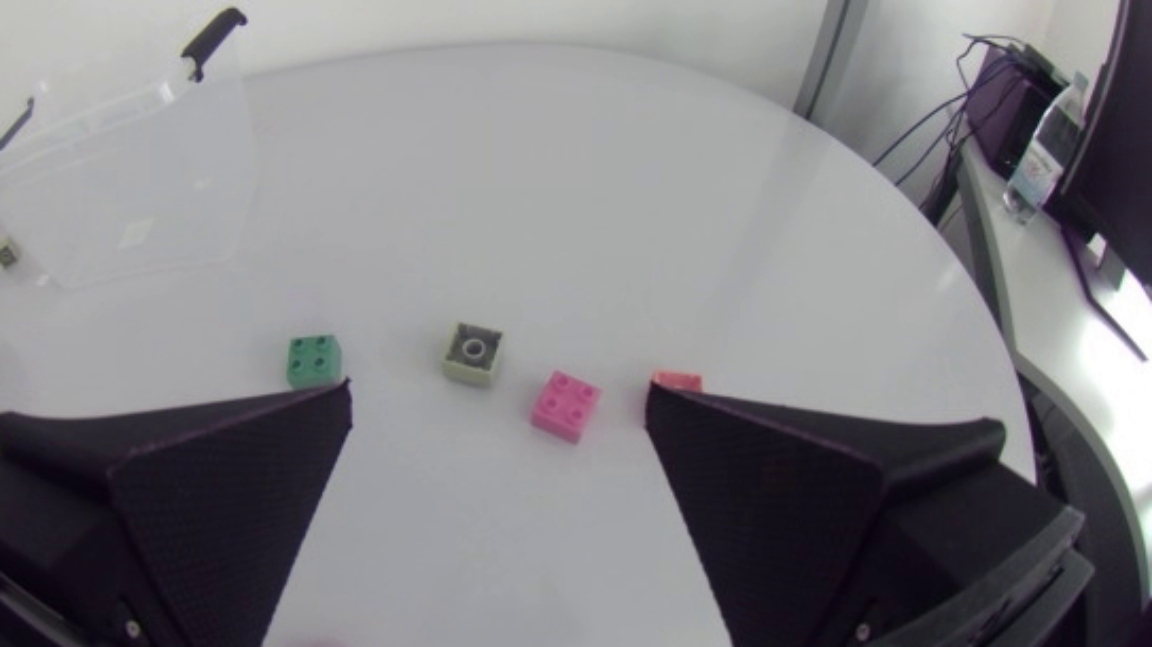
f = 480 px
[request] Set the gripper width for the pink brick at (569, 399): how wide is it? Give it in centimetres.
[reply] 2.9
